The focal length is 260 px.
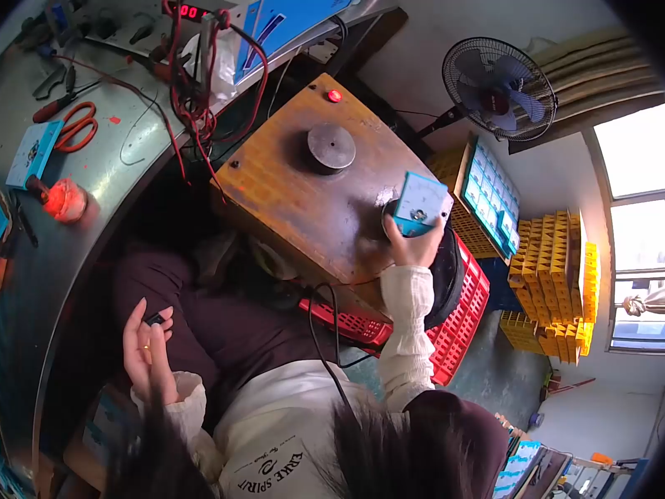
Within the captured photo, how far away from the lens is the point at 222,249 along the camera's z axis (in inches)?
29.48

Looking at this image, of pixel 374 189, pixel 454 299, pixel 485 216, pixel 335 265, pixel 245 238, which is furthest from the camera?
pixel 485 216

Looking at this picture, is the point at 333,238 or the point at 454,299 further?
the point at 454,299

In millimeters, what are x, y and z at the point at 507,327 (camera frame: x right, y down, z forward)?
(1370, 576, 1572)

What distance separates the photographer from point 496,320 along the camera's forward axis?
1.61 meters

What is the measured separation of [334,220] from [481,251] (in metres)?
1.22

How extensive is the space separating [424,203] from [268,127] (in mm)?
315

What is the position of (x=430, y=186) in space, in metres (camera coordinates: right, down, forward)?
(0.180, -0.115, 0.435)

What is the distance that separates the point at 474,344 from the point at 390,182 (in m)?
1.57

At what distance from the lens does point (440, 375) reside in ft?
2.07

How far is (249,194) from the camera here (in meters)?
0.39

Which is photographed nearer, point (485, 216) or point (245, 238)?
point (245, 238)

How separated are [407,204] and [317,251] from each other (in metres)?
0.18

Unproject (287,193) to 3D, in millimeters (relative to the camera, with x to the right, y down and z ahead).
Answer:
(-75, -95, 422)

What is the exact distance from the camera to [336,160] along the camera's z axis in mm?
426

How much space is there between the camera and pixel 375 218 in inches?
19.58

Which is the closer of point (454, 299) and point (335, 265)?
point (335, 265)

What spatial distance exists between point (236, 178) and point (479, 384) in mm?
2101

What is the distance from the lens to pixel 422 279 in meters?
0.42

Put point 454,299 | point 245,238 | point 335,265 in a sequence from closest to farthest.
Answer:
point 335,265 < point 454,299 < point 245,238

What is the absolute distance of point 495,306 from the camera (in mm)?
1579

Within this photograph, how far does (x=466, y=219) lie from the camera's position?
1193mm

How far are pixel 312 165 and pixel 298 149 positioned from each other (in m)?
0.04
